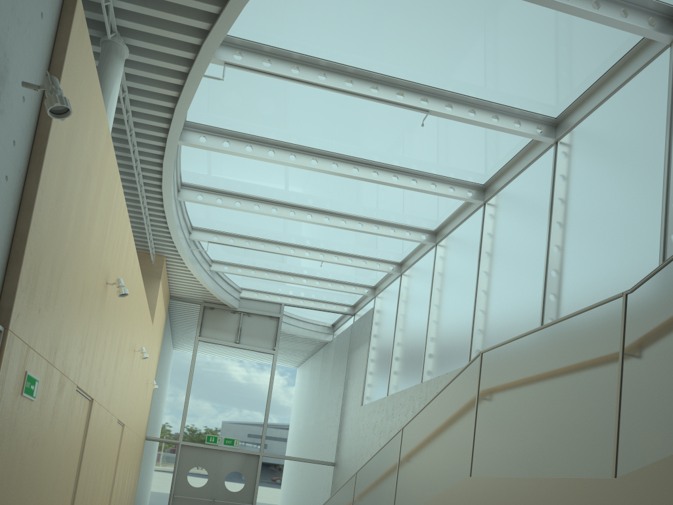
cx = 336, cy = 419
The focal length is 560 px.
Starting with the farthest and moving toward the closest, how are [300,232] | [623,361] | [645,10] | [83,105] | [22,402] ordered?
[300,232] → [645,10] → [83,105] → [22,402] → [623,361]

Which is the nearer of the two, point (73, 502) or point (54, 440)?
point (54, 440)

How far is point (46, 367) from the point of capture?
3.85 meters

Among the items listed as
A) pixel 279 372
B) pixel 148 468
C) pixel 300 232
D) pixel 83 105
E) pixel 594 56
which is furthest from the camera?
pixel 279 372

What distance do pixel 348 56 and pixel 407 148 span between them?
1.83 metres

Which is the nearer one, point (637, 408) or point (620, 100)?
point (637, 408)

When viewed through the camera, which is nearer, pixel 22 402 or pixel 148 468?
pixel 22 402

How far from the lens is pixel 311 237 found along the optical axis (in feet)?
35.0

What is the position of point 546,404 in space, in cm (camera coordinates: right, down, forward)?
(133, -9, 354)

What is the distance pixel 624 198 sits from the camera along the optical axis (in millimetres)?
5461

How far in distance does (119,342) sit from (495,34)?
529 cm

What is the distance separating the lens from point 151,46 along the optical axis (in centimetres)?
525

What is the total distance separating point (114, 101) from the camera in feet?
16.7

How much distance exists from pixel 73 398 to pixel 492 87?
552 centimetres

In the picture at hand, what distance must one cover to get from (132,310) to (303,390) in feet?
23.5

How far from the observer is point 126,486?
34.8 ft

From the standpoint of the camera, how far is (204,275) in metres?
12.0

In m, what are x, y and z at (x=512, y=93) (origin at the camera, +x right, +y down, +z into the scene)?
(1.99, -3.68, 6.30)

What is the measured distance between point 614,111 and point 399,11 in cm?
245

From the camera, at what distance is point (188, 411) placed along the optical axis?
13643mm

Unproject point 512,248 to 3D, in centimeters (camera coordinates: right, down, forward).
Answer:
(234, -227, 741)

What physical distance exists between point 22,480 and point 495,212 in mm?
7049

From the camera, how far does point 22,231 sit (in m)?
3.08
